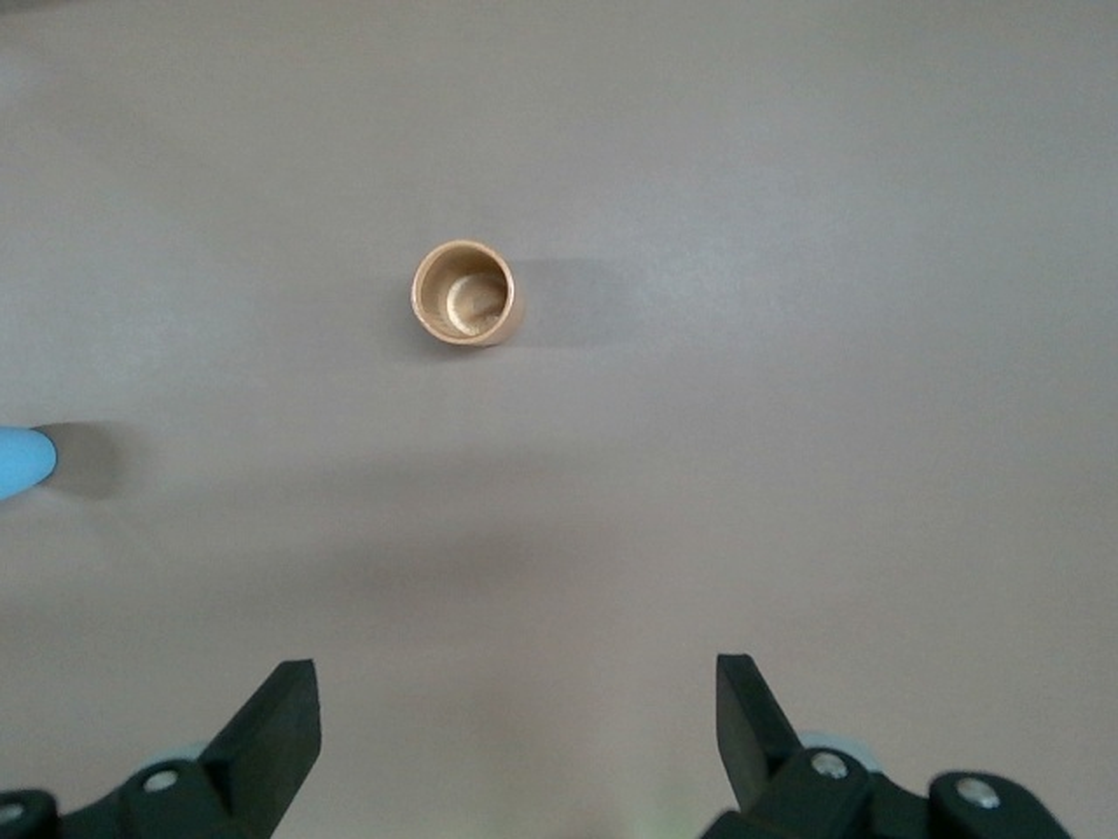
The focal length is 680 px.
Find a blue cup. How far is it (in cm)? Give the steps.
Pixel: (28, 455)
Edges: (28, 430), (28, 486)
Apparent span = 486 - 430 = 56 px
Actual span ~ 5.5 cm
Depth = focal length * actual span / apparent span = 680 * 5.5 / 56 = 66.8 cm
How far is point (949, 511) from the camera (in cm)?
66.6
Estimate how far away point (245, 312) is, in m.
0.66
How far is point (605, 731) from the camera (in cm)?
70.2
